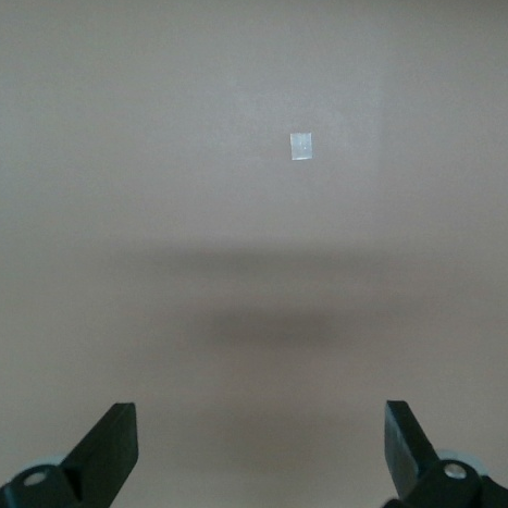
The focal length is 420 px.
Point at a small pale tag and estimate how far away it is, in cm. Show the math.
Pixel: (304, 146)
Edges: (301, 133), (301, 160)
Size in the image = 160 - 133 = 27 px
Actual size ≈ 3.1 cm
Depth = focal length · actual size / size in the image = 420 · 3.1 / 27 = 48.2 cm
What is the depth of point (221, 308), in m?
0.52
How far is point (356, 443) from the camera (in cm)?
55.2
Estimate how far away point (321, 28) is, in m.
0.47
